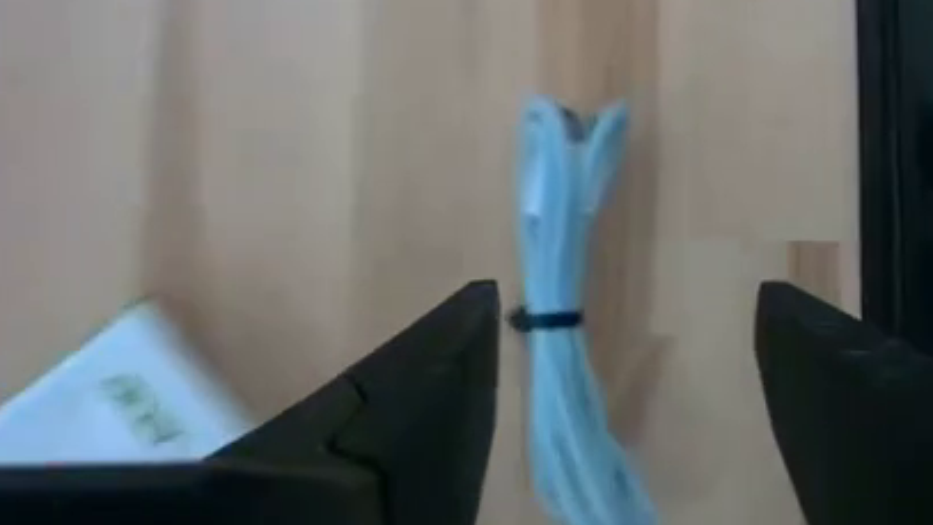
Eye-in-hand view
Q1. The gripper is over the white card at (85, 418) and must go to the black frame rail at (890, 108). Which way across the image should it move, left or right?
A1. Right

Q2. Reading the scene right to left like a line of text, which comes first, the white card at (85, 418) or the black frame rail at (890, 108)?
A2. The black frame rail

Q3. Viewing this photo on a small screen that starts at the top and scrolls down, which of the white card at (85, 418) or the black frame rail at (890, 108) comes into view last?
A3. The white card

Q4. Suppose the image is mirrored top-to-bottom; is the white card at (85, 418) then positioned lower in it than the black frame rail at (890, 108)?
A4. No

